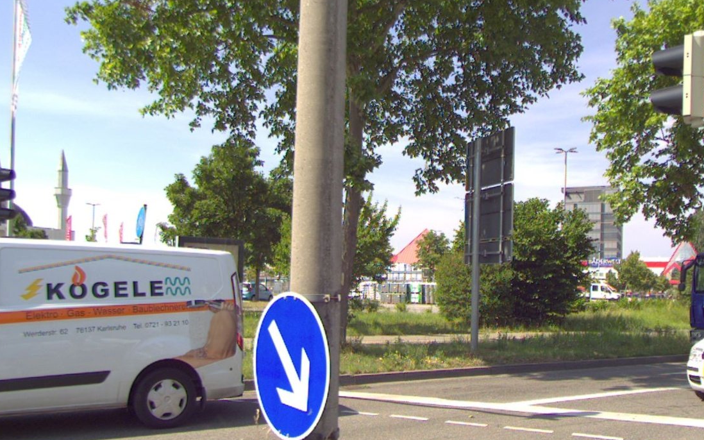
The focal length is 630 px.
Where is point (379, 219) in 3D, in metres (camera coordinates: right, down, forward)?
(0.92, 0.01, 21.17)

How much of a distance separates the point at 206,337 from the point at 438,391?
3.38m

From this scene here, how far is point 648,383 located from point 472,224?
6.15 meters

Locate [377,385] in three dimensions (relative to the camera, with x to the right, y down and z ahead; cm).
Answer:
(39, 235, 916)

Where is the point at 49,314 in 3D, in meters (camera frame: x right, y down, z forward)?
(-2.98, 0.90, 6.25)

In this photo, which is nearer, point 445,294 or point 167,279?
point 167,279

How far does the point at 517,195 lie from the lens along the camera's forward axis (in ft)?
86.6

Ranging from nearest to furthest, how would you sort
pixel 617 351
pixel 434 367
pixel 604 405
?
pixel 604 405
pixel 434 367
pixel 617 351

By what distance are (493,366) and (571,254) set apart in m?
14.3

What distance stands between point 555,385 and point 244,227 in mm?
18286

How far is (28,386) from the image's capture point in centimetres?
611

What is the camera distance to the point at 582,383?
9601 mm

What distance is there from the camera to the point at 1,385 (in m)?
5.99

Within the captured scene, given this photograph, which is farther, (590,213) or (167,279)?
(590,213)

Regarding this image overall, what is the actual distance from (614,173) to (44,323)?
19.4m

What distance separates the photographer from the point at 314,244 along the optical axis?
20.2 m

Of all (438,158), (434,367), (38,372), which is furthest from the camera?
(438,158)

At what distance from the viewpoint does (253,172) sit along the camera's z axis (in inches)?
1055

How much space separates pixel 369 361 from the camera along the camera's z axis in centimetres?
1094

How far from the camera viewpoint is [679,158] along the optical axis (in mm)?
21121

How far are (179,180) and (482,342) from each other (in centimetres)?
1735

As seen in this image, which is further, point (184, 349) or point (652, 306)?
point (652, 306)

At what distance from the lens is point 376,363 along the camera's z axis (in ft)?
36.1
